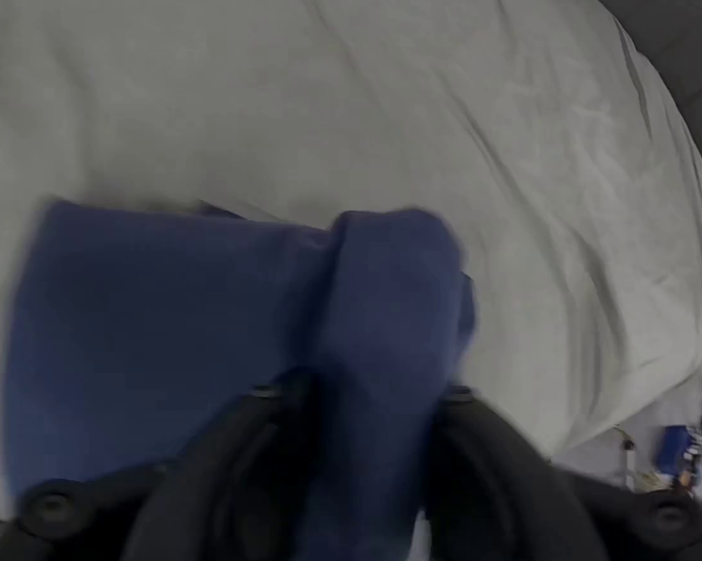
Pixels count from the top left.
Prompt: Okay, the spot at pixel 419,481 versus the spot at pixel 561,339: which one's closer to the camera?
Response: The spot at pixel 419,481.

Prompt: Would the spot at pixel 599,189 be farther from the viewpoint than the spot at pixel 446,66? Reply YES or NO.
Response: YES.

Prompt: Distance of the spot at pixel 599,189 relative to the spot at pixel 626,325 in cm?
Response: 15.8 cm.

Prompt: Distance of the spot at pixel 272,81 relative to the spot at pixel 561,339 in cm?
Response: 30.4 cm.

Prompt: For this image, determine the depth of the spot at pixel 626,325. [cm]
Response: 31.1 cm.

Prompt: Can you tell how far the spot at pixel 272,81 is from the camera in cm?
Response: 22.3 cm.

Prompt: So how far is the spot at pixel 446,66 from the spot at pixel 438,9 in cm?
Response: 10.3 cm.

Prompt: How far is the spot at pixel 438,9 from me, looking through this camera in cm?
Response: 31.7 cm.

